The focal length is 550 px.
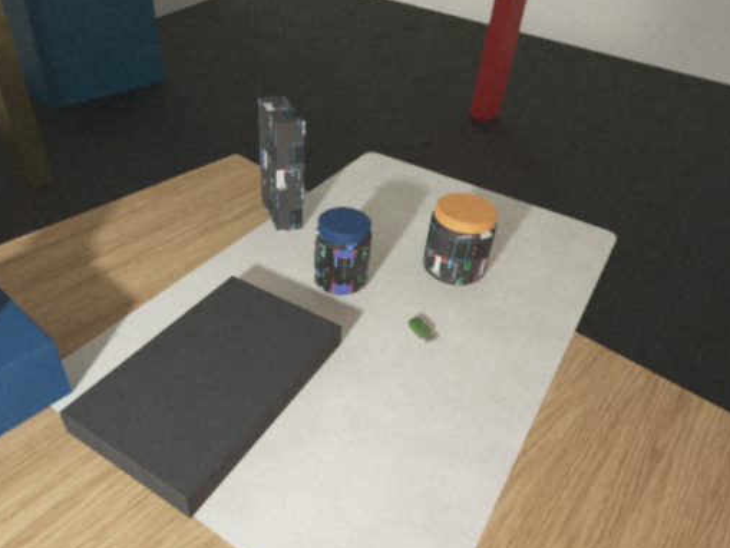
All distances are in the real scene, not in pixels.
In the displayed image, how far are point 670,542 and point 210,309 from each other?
1.604 ft

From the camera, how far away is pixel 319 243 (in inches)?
26.03

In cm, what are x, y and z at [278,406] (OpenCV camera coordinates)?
(-8.4, 12.9, 53.7)

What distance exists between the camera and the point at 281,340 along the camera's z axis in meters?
0.59

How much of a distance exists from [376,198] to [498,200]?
7.99 inches

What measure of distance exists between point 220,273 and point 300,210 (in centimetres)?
15.2

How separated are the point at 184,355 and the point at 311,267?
0.767 ft

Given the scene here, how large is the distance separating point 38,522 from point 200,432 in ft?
0.47

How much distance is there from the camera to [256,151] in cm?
273.3

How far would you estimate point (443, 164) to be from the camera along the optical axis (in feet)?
9.14

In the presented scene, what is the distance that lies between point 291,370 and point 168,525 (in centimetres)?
17.5

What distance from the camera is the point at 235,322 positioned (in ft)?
1.97

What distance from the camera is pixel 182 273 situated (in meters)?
0.71

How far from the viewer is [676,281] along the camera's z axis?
216.5 cm

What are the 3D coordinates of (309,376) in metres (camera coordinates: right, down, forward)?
(-0.059, 0.108, 0.580)

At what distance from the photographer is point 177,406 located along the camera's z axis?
1.665ft

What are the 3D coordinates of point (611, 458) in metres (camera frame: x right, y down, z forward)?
(0.237, 0.177, 0.549)

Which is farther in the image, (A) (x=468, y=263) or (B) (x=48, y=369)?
(A) (x=468, y=263)

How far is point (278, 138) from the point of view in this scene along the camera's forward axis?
0.71 m
